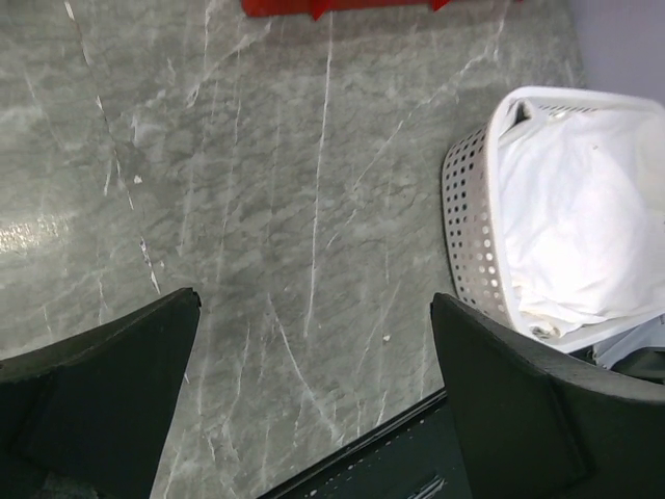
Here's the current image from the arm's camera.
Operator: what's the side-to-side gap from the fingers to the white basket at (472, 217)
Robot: Right by 12.8 centimetres
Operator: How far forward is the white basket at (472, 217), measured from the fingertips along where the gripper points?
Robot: 17.2 centimetres
